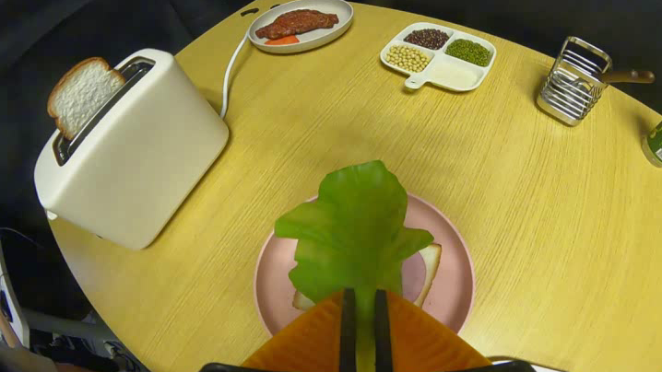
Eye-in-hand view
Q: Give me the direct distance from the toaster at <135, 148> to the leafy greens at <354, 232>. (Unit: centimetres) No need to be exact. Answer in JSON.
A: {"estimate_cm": 24}
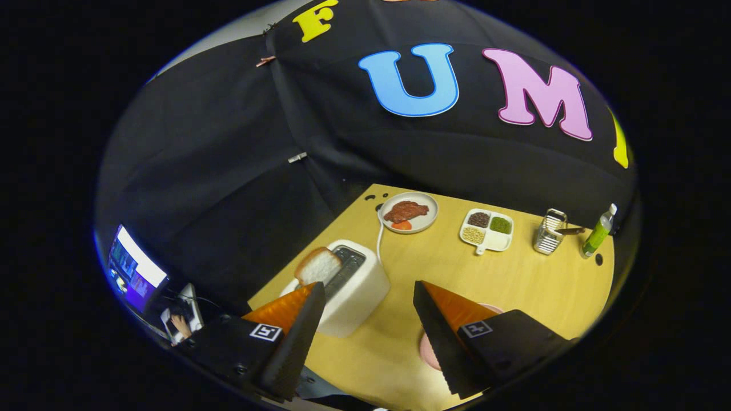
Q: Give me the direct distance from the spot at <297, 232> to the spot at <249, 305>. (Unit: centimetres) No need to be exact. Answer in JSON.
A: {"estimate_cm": 55}
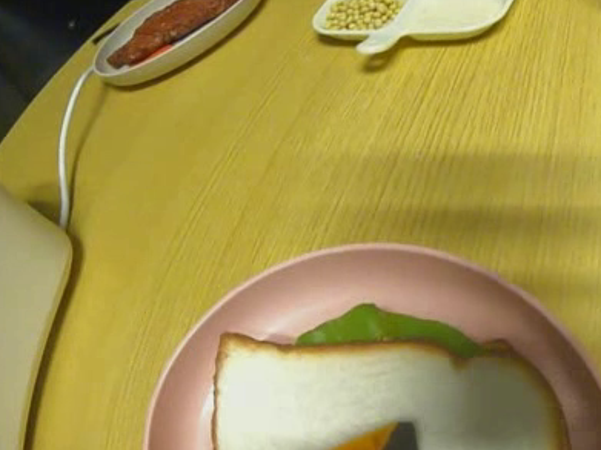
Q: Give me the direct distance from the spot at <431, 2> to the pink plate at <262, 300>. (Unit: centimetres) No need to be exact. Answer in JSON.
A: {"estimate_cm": 28}
